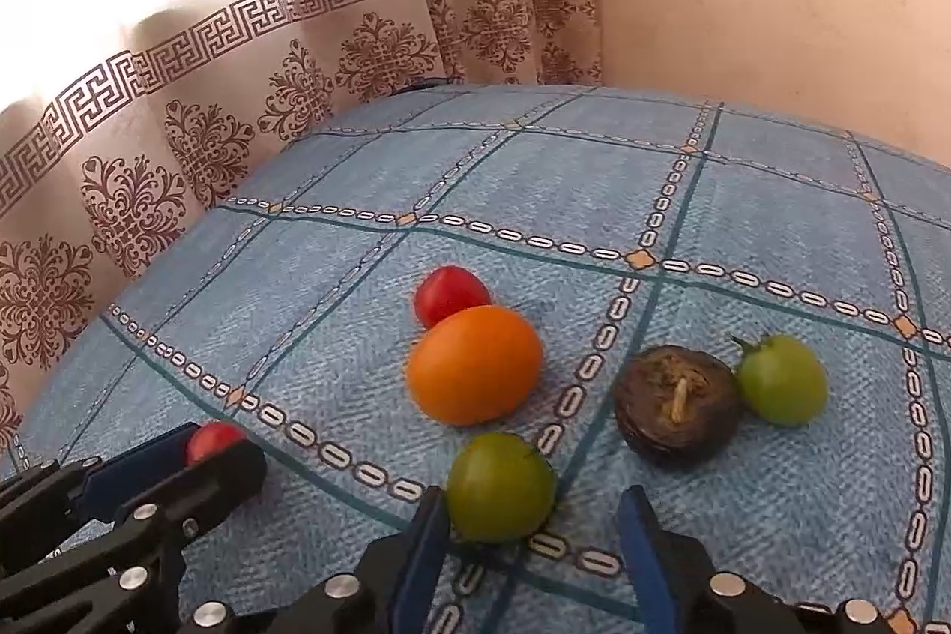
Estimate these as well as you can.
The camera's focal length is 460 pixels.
From the camera's point of view, which is nearer: the green tomato or the orange fruit located at <474, 365>?
=> The green tomato
Does the green tomato surpass 0.018 metres in width? True or false?
=> True
What's the camera depth reading for the dark brown fruit located at <679, 406>? Roughly is fine.
=> Around 0.12 metres
